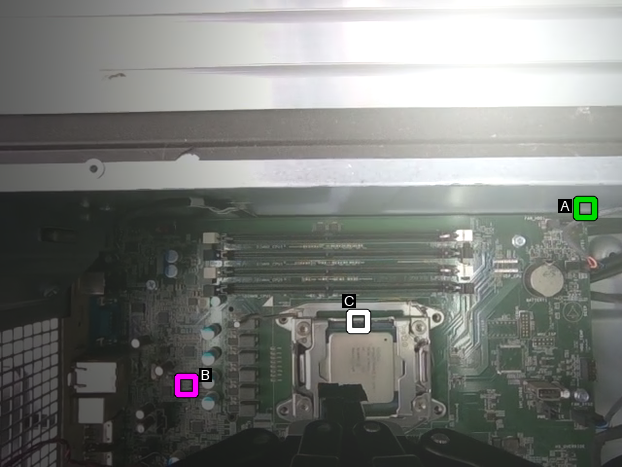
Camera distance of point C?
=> around 0.233 metres
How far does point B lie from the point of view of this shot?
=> around 0.236 metres
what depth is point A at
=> around 0.219 metres
